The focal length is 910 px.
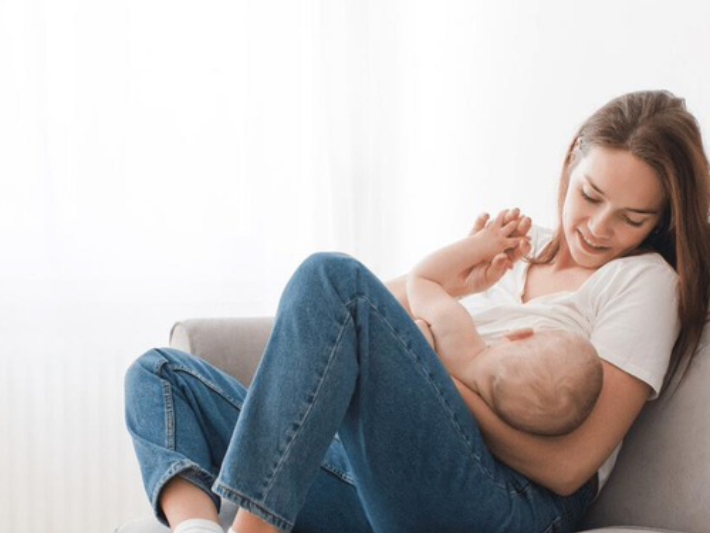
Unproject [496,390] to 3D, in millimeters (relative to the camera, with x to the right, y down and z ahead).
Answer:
(199, 174, 1276)

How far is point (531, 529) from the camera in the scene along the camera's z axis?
50.0 inches

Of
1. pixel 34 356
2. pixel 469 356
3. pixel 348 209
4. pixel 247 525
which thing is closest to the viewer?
pixel 247 525

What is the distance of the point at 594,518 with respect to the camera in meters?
1.42

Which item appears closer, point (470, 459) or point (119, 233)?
point (470, 459)

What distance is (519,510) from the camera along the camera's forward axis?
1256 millimetres

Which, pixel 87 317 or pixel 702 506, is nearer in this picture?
pixel 702 506

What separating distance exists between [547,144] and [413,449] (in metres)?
1.38

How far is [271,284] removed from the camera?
295 cm

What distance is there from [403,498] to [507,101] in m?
1.63

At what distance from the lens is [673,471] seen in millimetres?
1288

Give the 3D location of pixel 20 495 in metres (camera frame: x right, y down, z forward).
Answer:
(-0.96, 0.66, 2.61)

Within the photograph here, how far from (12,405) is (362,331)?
179 cm

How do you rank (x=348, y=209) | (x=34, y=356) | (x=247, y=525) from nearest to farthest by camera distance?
(x=247, y=525) → (x=34, y=356) → (x=348, y=209)

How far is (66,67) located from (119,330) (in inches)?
31.3

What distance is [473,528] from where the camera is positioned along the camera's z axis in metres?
1.23

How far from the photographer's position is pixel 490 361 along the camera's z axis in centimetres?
130

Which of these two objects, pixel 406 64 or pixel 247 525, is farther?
pixel 406 64

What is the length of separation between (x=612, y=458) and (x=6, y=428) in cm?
186

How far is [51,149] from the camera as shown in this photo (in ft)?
8.67

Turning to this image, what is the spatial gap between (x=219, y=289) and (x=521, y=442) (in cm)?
175

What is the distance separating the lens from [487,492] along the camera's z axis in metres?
1.22

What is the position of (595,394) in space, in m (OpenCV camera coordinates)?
(0.33, 0.17, 1.24)
